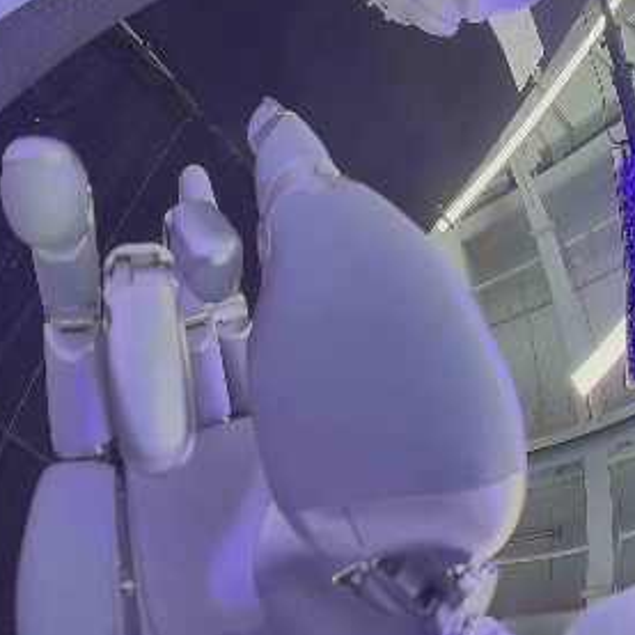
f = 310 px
The image puts the point at (42, 69) at a depth of 159 mm.
The distance from the camera to the point at (512, 212) is 2566 mm.
Between the point at (512, 292) and the point at (471, 72), the one that comes first in depth is the point at (471, 72).
Of the point at (129, 134) and the point at (438, 216), the more remote from the camera is the point at (438, 216).
